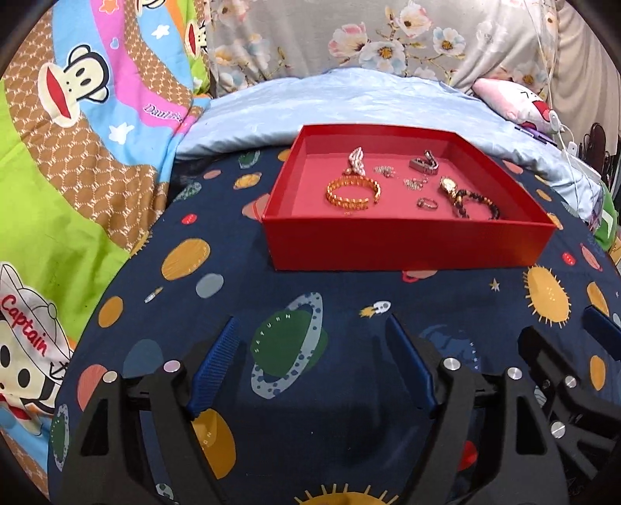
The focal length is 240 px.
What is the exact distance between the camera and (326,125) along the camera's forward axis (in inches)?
12.22

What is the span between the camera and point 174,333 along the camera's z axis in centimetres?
14.5

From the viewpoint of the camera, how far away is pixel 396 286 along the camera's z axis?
0.528 ft

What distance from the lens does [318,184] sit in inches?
10.66

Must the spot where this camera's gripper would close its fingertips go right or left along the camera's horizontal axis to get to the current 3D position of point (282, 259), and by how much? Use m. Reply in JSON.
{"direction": "left", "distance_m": 0.020}

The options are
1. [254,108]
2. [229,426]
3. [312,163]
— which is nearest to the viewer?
[229,426]

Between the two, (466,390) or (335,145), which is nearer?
(466,390)

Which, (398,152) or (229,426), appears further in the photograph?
(398,152)

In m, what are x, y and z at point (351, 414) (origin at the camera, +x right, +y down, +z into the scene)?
(0.022, 0.087, 0.105)

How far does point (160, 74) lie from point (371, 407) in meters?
0.802

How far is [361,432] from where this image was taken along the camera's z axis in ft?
0.318

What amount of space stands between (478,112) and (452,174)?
2.102 feet

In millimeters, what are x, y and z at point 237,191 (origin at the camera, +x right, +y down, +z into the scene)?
(-93, -77, 285)

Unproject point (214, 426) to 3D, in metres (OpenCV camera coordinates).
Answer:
(-0.054, 0.099, 0.100)

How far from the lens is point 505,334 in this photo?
120mm

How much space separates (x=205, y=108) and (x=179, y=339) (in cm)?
72.3

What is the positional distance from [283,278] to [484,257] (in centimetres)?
15.9

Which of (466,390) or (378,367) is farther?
(378,367)

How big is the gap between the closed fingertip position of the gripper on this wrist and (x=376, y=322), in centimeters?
4.5

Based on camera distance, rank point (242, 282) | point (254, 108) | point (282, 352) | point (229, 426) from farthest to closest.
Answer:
point (254, 108) → point (242, 282) → point (282, 352) → point (229, 426)

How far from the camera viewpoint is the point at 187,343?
0.140 m

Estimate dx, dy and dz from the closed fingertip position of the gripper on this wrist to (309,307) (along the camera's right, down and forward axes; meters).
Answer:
(0.000, 0.002, 0.026)

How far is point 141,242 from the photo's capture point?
0.231 meters

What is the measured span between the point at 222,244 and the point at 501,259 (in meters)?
0.248

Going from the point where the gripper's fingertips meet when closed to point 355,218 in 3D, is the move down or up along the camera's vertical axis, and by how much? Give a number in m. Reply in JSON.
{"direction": "up", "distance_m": 0.055}

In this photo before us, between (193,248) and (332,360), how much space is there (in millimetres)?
165

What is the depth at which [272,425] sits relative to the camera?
10.3 cm
